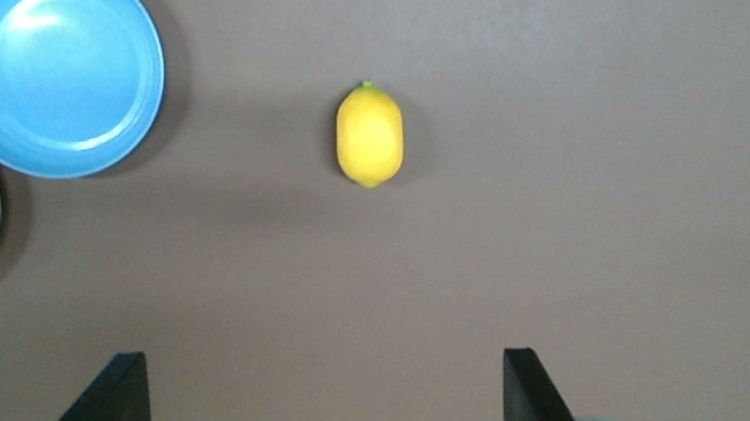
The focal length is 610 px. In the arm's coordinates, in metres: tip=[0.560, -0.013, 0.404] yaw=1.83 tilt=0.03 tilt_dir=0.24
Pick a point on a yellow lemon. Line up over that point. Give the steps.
Yellow lemon: at (368, 119)
Going straight down, the gripper lands at: (350, 150)
Gap right in the image ≈ 0.016 m
Gap up in the image ≈ 0.027 m
Image right, in the arm's axes = (cos(yaw), sin(yaw)) = (cos(1.83), sin(1.83)) = (-0.256, 0.967)
Image up, in the arm's axes = (-sin(yaw), cos(yaw)) = (-0.967, -0.256)
Move = gap right × image right + gap up × image up = 0.016 × (-0.256, 0.967) + 0.027 × (-0.967, -0.256) = (-0.030, 0.009) m
New position = tip + move = (0.560, -0.013) + (-0.030, 0.009) = (0.530, -0.004) m
Distance to move = √((-0.030)² + 0.009²) = 0.031 m
Lined up before the move (within 0.02 m)? 0.031 ≥ 0.02, so no
